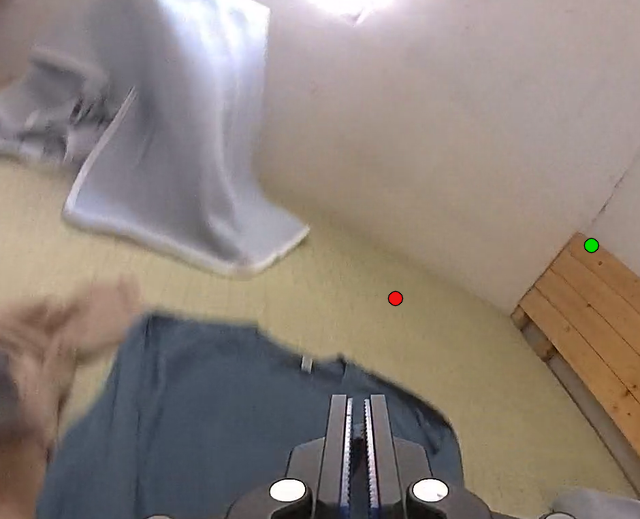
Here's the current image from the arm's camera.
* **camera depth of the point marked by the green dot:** 133.6 centimetres
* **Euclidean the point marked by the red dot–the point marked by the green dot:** 87.9 centimetres
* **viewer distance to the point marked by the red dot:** 106.0 centimetres
